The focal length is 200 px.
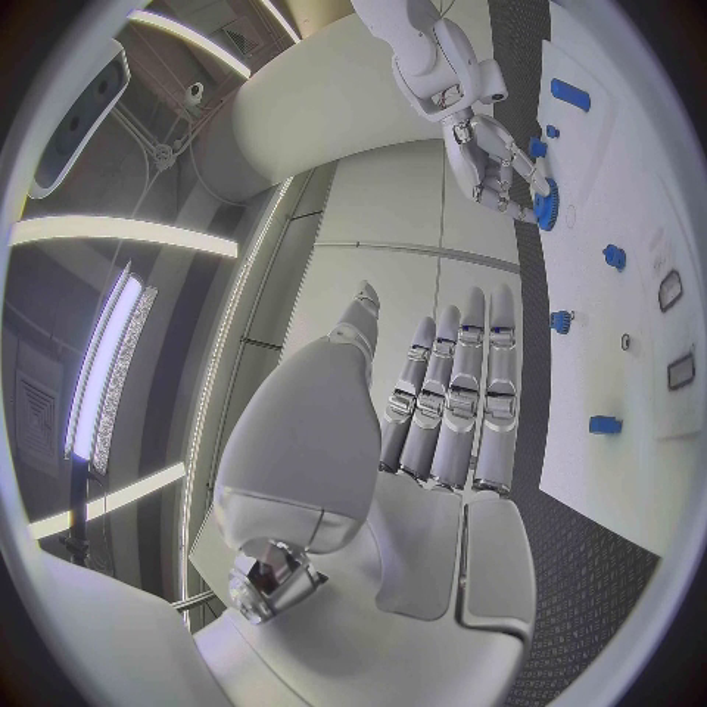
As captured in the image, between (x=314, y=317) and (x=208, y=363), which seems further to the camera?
(x=208, y=363)

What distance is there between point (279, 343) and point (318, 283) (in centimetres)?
79.9

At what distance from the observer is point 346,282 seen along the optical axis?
1177 millimetres

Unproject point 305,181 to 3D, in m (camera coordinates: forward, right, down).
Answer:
(2.193, -0.660, -1.841)

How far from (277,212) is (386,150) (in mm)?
1374

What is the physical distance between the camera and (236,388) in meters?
1.927

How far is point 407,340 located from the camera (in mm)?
976

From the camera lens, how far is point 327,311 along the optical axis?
118.4 centimetres

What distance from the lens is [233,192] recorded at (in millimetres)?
1659

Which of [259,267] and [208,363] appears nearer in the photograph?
[208,363]

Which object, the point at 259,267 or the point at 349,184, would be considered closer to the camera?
the point at 349,184

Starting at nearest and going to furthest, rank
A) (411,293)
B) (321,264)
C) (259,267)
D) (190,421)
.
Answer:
(411,293) < (321,264) < (190,421) < (259,267)

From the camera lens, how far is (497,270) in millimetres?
889

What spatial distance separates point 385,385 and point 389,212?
34.66 inches

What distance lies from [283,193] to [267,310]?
45.22 inches

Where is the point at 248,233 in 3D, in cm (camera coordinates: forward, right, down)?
(179.4, -114.7, -105.5)

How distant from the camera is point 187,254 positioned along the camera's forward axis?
5.060 feet

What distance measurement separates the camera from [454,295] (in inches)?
37.45

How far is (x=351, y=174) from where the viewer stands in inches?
52.28

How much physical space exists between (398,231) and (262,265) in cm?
160.0

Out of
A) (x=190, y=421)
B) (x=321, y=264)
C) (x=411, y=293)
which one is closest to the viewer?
(x=411, y=293)

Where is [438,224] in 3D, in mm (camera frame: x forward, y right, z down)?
(1035, 490, -634)

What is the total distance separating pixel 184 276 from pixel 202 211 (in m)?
0.610
